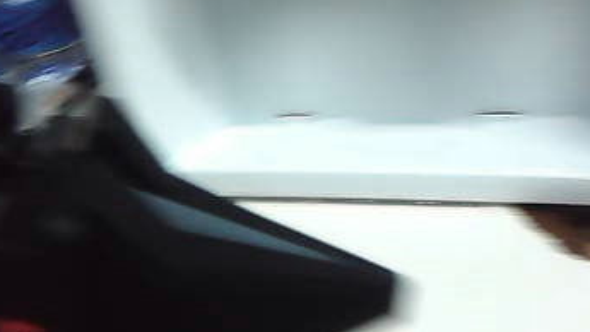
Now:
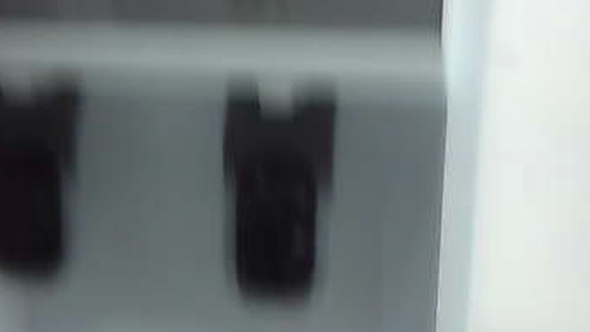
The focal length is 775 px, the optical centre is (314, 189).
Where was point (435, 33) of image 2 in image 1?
out of view
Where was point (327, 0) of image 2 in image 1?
out of view
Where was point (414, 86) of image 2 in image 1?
out of view
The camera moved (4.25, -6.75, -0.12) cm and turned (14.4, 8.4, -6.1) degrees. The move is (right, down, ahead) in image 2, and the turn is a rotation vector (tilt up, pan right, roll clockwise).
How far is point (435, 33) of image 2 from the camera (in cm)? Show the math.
In image 1: out of view, so can't triangulate
Estimated depth ≈ 23.1 cm
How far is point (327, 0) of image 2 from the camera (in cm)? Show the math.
In image 1: out of view, so can't triangulate
Estimated depth ≈ 23.4 cm
